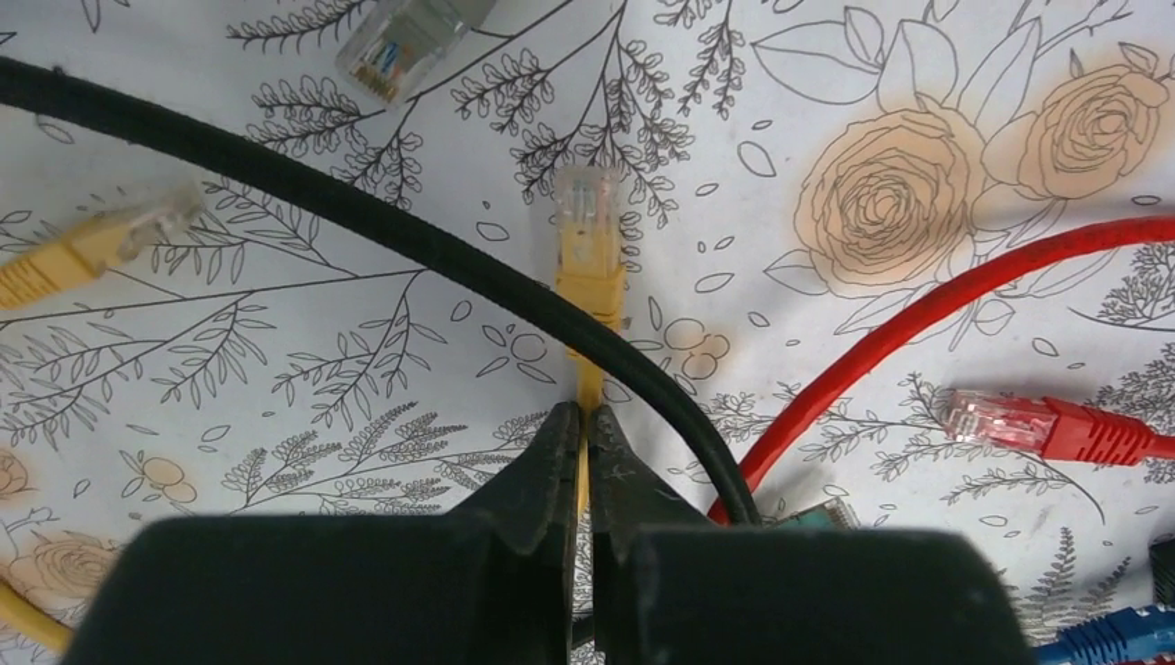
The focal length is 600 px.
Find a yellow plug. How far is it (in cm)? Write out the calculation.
Location: (111, 236)
Edge pixels: (84, 221), (109, 268)
Size in the image = sqrt((109 - 84)^2 + (268 - 221)^2) = 53 px
Physical size: about 1.1 cm
Distance = focal length * physical size / size in the image = 600 * 1.1 / 53 = 12.5 cm
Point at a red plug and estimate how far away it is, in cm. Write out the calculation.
Location: (1063, 430)
Edge pixels: (1056, 459), (1068, 402)
Size in the image = sqrt((1068 - 1056)^2 + (459 - 402)^2) = 58 px
Physical size: about 1.4 cm
Distance = focal length * physical size / size in the image = 600 * 1.4 / 58 = 14.5 cm
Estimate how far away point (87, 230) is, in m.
0.122
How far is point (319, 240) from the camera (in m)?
0.127
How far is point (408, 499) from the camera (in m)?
0.164
